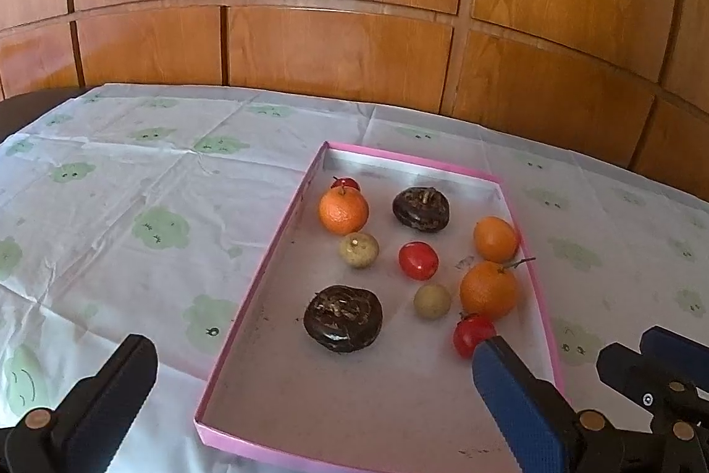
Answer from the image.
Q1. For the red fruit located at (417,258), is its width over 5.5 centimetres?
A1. Nope.

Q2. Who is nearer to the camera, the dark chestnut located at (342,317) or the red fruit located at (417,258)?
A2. The dark chestnut is nearer the lens.

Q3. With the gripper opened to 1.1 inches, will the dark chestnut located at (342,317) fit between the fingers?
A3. Nope.

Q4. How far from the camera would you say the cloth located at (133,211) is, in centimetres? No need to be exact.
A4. Roughly 32 centimetres.

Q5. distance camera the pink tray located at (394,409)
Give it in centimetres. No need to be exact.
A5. Around 19 centimetres.

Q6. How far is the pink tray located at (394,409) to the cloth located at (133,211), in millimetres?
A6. roughly 277 millimetres

